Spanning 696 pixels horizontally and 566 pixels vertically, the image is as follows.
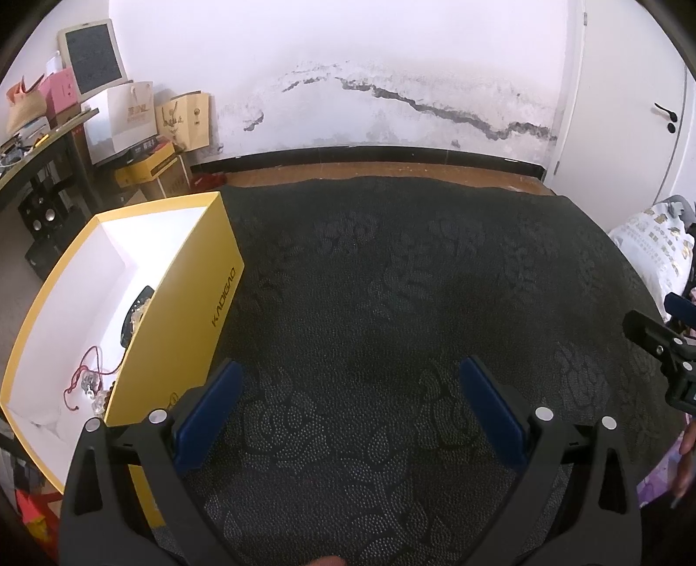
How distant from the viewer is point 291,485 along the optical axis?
16.4 centimetres

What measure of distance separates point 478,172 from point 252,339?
1738 mm

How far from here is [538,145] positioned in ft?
4.429

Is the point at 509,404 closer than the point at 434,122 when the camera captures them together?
Yes

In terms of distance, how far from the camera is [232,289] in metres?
0.285

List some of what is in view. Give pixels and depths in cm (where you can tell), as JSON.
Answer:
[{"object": "black patterned tablecloth", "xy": [391, 284], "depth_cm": 30.0}, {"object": "dark desk", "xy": [41, 151]}, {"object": "red cord necklace", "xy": [87, 375]}, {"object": "yellow box", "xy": [181, 305], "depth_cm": 18.6}]

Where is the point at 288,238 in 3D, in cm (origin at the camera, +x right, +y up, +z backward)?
(-8.0, 6.0, -35.5)

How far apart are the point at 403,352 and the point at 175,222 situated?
29.2 centimetres

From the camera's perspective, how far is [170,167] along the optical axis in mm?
1070

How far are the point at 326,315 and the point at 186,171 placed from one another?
1486 mm

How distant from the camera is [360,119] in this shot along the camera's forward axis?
4.382ft

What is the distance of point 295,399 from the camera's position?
21.5 cm

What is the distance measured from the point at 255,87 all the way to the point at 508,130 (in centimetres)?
157.4

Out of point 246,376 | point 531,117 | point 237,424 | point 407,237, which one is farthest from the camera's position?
point 531,117

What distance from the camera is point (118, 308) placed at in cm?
27.4

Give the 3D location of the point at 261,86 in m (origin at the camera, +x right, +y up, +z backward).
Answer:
(-0.479, 1.086, -1.141)

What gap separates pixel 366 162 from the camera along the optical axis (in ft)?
5.031

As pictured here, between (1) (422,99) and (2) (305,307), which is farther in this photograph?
(1) (422,99)
